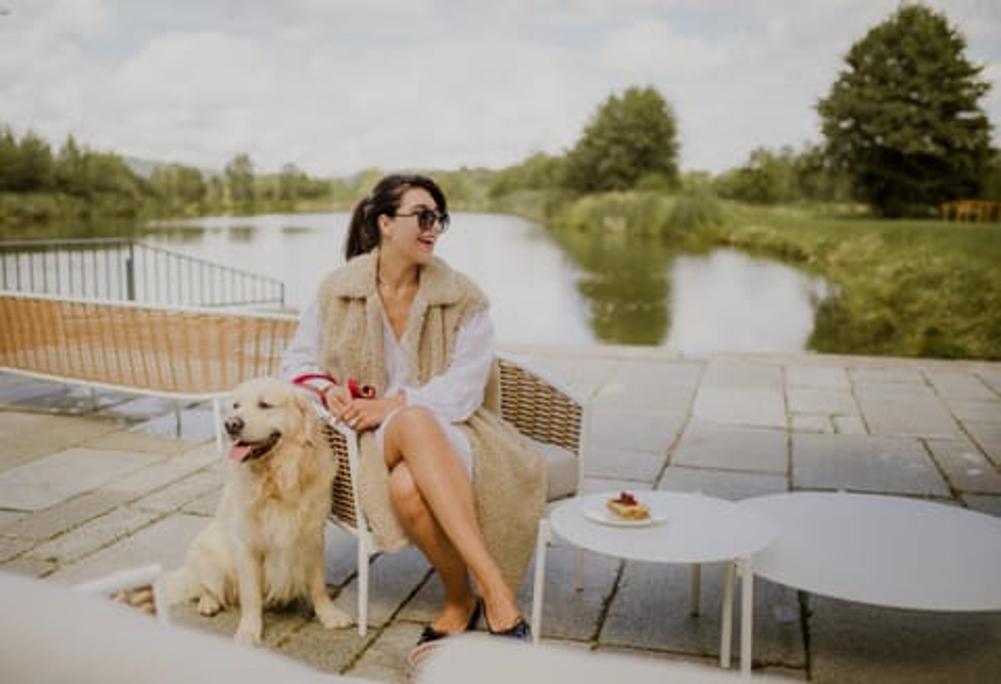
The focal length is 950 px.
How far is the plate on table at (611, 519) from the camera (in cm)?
254.8
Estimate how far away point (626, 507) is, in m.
2.570
